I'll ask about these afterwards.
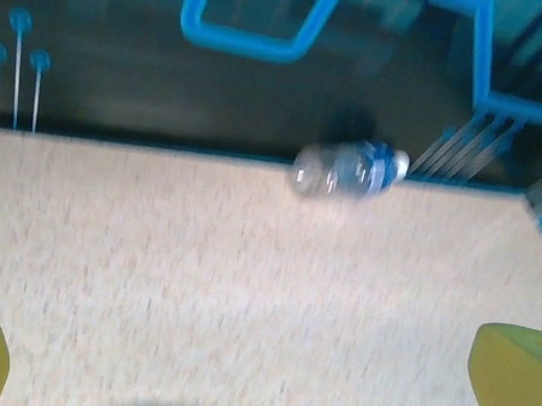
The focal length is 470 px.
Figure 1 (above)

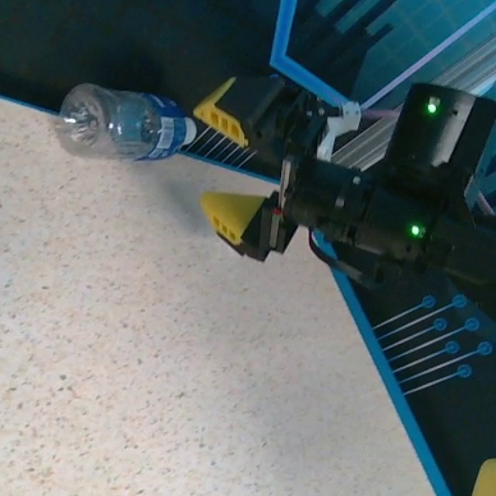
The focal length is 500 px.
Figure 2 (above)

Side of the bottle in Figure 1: right.
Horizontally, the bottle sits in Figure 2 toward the left.
